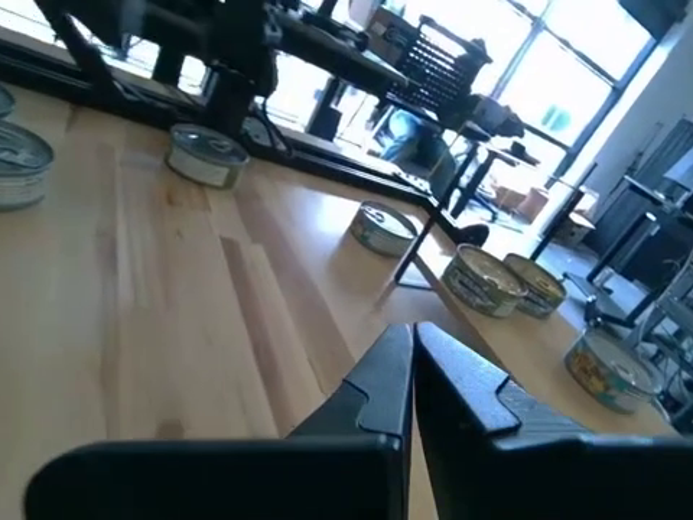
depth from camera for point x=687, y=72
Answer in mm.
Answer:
About 4120 millimeters from the camera.
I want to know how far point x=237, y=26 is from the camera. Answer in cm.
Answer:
That's 55.2 centimeters.
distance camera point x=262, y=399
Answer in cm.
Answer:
It's 31.3 centimeters away.
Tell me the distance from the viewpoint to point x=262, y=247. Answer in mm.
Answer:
474 millimeters from the camera.
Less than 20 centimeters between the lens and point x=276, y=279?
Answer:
no
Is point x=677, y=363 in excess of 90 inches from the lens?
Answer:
yes
